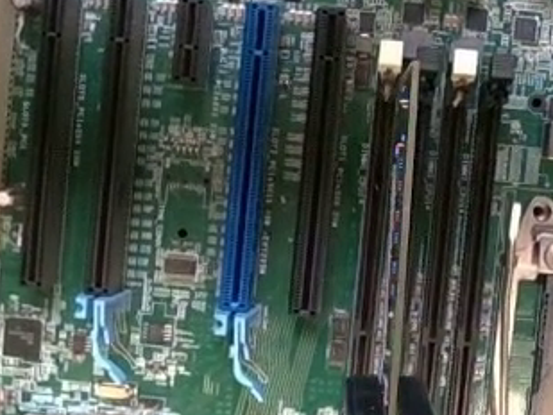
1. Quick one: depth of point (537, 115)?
20 cm
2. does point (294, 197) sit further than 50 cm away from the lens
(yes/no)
no
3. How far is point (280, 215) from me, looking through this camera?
22 cm
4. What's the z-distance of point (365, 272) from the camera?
21 cm
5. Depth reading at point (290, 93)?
21 cm
